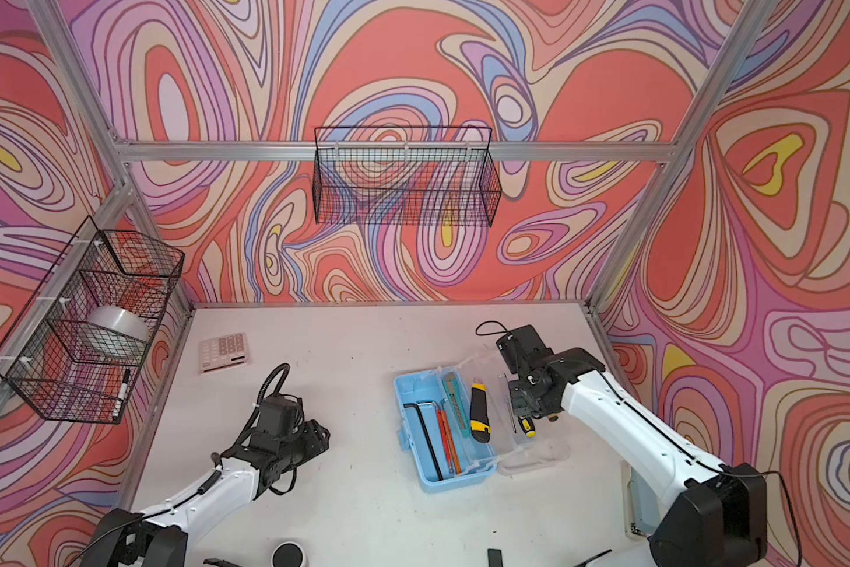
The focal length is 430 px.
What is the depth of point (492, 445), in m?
0.884
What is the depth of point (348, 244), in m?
1.134
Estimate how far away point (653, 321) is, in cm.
102.4
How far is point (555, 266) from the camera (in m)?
1.200
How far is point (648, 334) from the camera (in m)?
1.038
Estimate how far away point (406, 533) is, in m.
0.850
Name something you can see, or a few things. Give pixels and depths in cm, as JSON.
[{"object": "orange hex key", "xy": [454, 453], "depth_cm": 93.6}, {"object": "yellow black utility knife", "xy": [480, 431], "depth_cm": 88.6}, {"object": "aluminium frame corner post", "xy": [636, 238], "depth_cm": 108.9}, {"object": "small black block", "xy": [495, 563], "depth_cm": 79.5}]
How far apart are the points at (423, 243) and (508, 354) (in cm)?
53.6
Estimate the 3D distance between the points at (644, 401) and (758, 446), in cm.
33.1
